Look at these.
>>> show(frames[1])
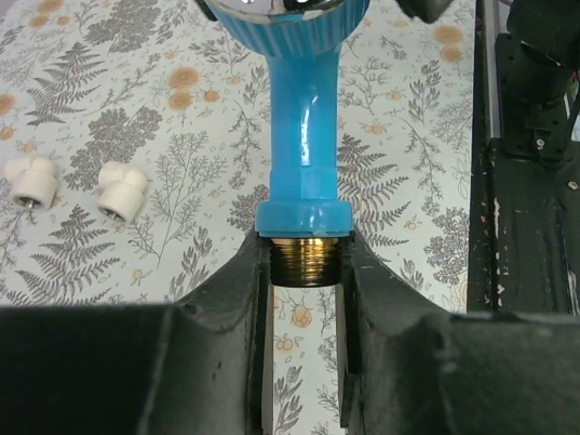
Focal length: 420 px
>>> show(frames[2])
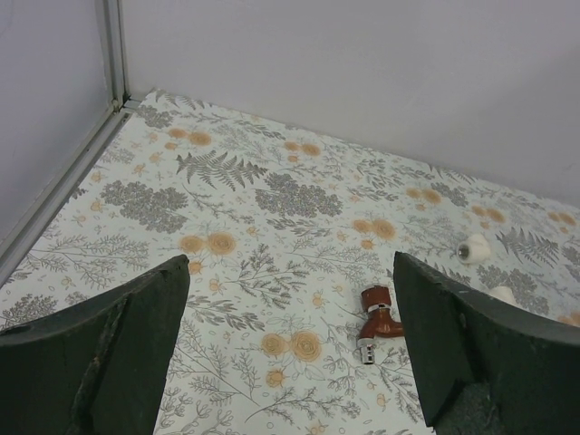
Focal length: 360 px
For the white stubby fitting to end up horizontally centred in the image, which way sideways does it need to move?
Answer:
left
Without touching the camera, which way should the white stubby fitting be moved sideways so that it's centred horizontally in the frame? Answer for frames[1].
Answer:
right
